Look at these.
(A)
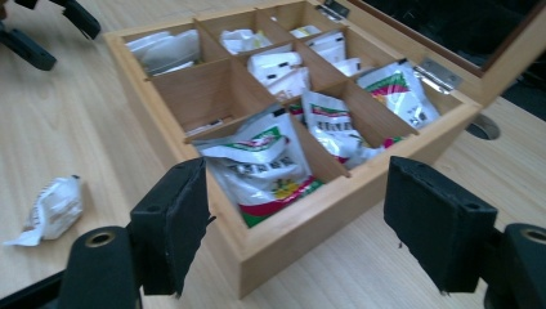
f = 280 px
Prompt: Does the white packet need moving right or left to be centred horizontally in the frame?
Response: Right

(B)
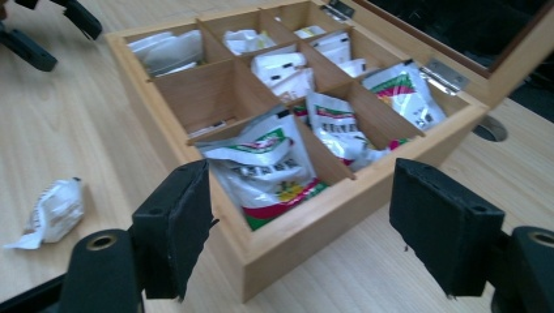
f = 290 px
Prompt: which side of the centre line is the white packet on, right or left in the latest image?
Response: Left

